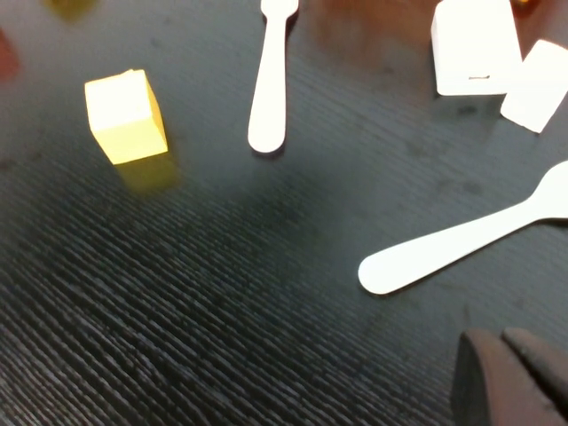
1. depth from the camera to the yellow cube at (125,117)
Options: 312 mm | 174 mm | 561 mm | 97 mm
312 mm
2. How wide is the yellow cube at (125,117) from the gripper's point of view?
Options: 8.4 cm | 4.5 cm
4.5 cm
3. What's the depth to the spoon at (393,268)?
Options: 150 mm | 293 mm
293 mm
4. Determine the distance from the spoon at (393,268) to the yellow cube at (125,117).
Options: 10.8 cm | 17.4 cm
17.4 cm
